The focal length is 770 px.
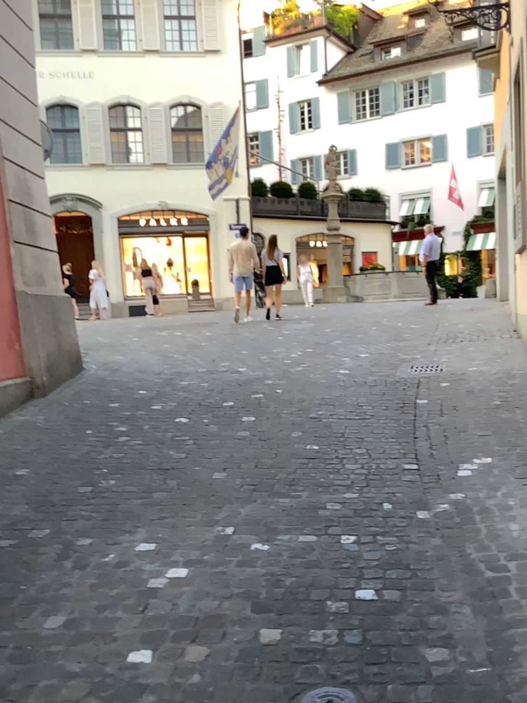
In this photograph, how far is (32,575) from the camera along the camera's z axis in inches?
136

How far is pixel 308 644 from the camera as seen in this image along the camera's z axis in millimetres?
2747

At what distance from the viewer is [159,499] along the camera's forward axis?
4385mm

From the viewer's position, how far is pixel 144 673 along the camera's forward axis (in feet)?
8.59

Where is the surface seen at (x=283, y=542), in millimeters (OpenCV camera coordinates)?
(93, 918, 3669)

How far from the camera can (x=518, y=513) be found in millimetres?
3815

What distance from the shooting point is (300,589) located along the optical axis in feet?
10.4

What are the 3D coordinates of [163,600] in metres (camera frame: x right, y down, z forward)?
(-0.41, 1.02, 3.13)

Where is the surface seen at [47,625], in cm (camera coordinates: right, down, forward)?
(-84, 107, 299)

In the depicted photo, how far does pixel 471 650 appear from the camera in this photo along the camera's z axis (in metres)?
2.62

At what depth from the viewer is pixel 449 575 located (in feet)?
10.5

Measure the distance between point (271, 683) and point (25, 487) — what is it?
2.69 m

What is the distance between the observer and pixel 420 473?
4574 millimetres
